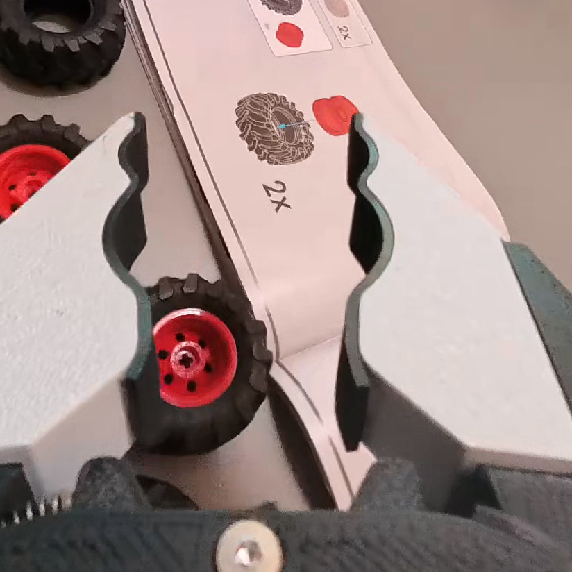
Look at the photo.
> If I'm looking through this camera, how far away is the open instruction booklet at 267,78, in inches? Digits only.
10
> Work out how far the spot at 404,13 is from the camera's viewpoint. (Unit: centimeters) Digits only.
30
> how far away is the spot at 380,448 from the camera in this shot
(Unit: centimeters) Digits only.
8
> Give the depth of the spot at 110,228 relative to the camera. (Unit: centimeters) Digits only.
9
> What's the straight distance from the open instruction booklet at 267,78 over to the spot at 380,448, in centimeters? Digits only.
21
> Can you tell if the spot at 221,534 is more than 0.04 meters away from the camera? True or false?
true
